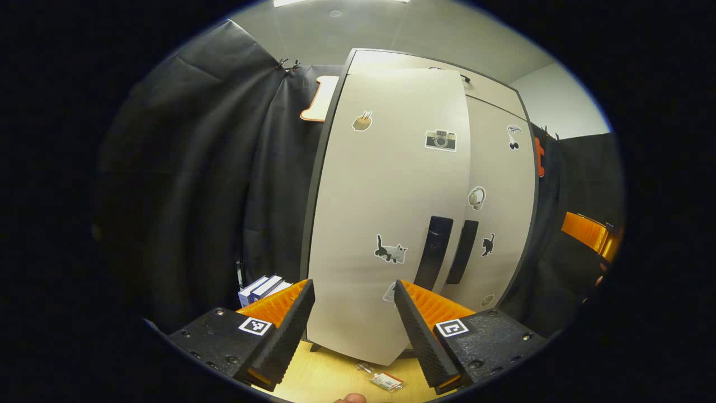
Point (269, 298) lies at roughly 101mm from the camera.
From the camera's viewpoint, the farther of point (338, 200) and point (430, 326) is point (338, 200).
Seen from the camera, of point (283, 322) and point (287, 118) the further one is point (287, 118).
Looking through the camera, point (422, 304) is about 101mm away.
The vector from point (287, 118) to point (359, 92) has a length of 551mm.
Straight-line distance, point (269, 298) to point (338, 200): 224mm.
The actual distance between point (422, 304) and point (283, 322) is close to 92mm.
